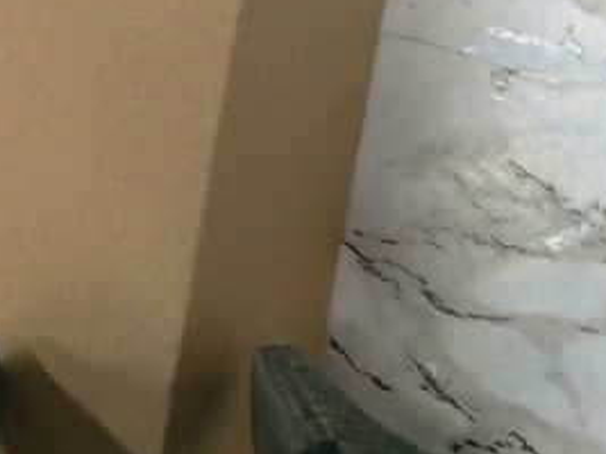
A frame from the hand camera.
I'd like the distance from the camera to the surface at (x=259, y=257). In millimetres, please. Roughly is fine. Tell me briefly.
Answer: Maybe 154 millimeters.
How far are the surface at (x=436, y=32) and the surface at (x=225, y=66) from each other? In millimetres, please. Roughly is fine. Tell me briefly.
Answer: Approximately 66 millimeters.
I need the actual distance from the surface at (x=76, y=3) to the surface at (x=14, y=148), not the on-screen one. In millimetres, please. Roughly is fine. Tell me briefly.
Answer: My estimate is 27 millimeters.
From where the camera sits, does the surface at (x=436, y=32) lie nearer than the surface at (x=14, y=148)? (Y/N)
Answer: N
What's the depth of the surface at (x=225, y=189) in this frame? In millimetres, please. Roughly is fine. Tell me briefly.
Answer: The depth is 140 millimeters.
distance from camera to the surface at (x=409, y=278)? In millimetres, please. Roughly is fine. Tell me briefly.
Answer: 185 millimeters, roughly.
